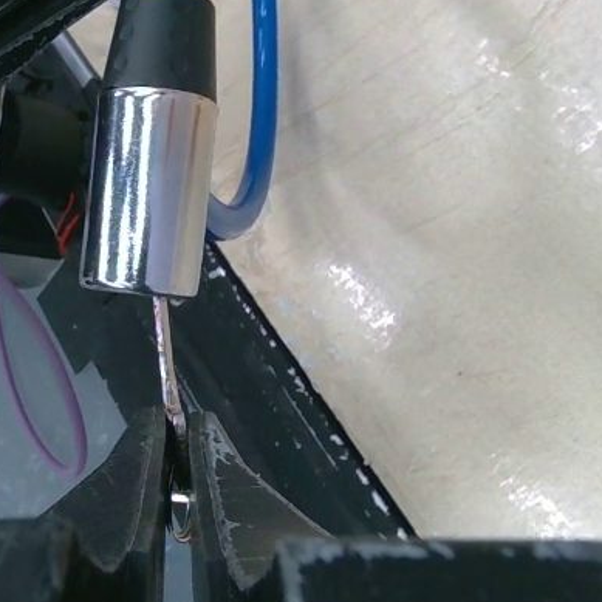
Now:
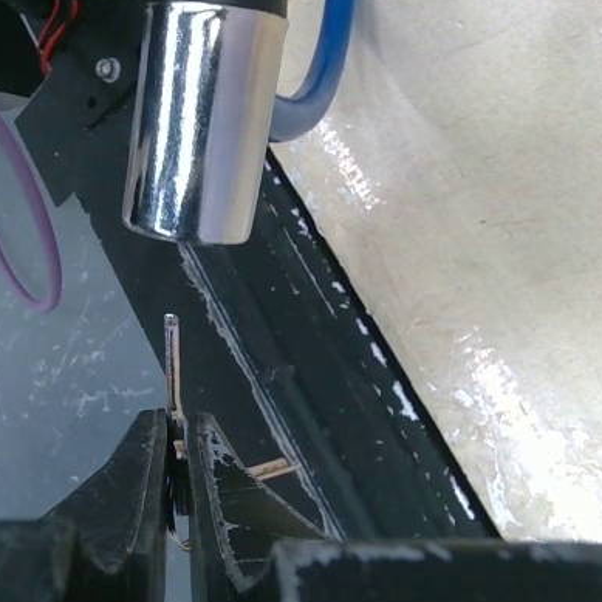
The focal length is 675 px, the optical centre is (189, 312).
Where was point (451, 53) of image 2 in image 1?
[412, 228]
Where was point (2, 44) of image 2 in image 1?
[25, 232]
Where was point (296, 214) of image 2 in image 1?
[292, 373]
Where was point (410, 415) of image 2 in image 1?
hidden
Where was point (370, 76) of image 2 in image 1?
[346, 250]
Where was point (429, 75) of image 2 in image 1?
[396, 247]
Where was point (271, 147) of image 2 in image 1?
[265, 314]
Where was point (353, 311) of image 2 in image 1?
[353, 462]
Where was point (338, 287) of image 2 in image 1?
[336, 439]
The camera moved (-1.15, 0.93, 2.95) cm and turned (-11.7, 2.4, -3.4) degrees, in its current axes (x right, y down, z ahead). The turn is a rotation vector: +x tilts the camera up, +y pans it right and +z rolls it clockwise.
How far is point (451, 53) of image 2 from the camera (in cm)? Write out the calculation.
Match in image 1: (412, 228)
Lens distortion: small
Corrected for the turn = (412, 228) rotated by (11.7, -2.4, 3.4) degrees = (399, 98)
Shift in x = 399 − 451 = -52 px
Pixels from centre = 399 − 189 = 210 px
Depth = (focal length × move right − pixels from centre × move ahead) ÷ shift = (675 × (-1.15) − 210 × 2.95) ÷ (-52) = (-776.25 − 619.5) ÷ (-52) = -1395.75 ÷ (-52) = 26.8 cm
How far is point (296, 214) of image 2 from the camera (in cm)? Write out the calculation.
Match in image 1: (292, 373)
Lens distortion: small
Corrected for the turn = (292, 373) rotated by (11.7, -2.4, 3.4) degrees = (264, 240)
Shift in x = 264 − 296 = -32 px
Pixels from centre = 264 − 189 = 75 px
Depth = (focal length × move right − pixels from centre × move ahead) ÷ shift = (675 × (-1.15) − 75 × 2.95) ÷ (-32) = (-776.25 − 221.25) ÷ (-32) = -997.5 ÷ (-32) = 31.2 cm
